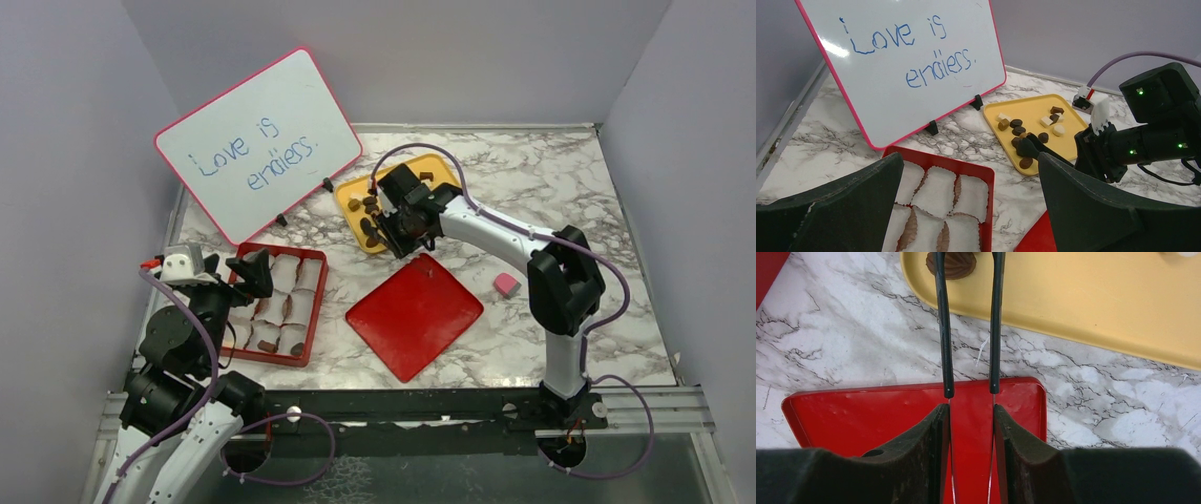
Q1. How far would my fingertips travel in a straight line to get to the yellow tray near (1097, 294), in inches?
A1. 5.3

